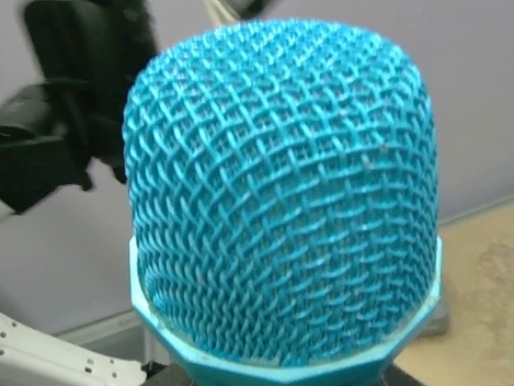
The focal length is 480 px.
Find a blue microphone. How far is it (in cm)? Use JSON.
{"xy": [281, 149], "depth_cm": 6.2}
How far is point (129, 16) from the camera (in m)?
0.281
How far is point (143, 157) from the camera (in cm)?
6.8
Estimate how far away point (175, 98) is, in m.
0.065
